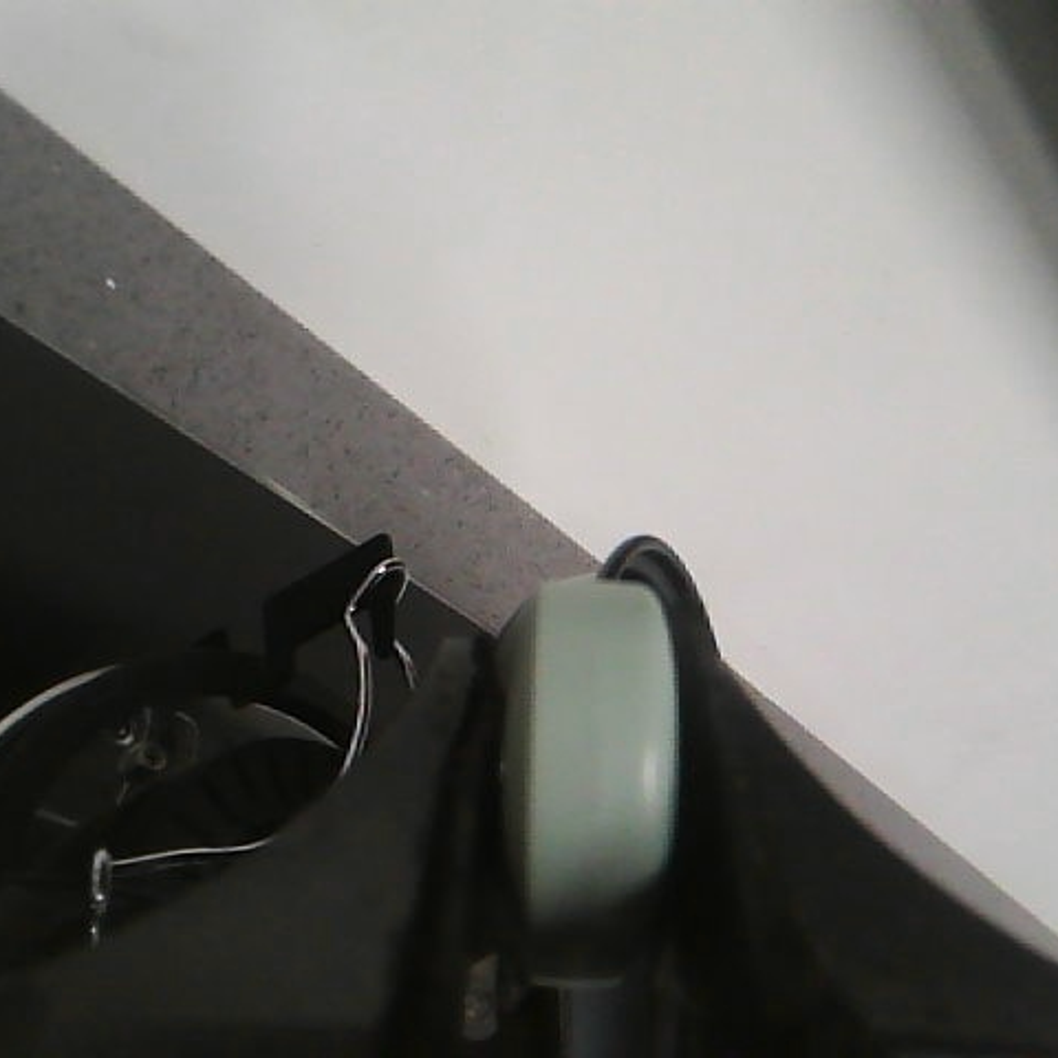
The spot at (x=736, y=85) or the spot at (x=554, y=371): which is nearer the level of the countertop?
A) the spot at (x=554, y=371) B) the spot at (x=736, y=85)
A) the spot at (x=554, y=371)
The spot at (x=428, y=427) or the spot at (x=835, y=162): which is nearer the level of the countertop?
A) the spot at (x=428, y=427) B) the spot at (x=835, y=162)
A) the spot at (x=428, y=427)
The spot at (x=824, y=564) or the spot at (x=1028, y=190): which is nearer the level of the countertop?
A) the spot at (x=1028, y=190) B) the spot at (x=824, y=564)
B) the spot at (x=824, y=564)
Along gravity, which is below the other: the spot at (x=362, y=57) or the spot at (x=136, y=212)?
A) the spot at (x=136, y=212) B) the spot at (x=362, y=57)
A) the spot at (x=136, y=212)
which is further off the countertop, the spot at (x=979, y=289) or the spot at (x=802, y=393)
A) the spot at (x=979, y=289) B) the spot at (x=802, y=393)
A) the spot at (x=979, y=289)
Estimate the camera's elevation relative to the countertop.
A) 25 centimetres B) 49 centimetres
A) 25 centimetres
